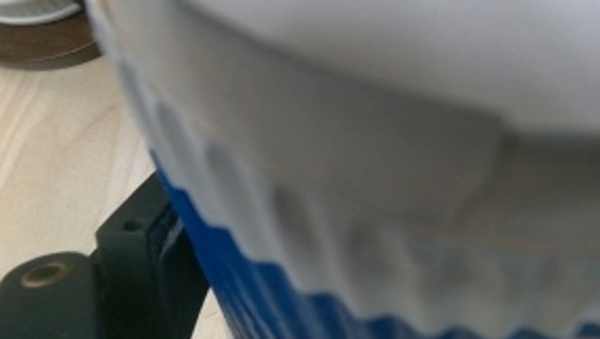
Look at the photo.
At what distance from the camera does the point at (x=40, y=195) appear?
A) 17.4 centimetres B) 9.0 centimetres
A
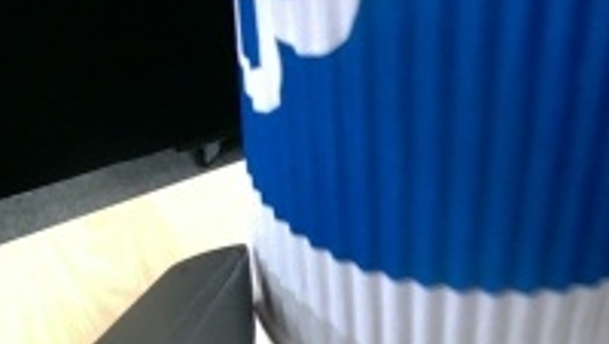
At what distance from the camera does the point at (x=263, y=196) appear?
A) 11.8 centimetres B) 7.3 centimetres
B
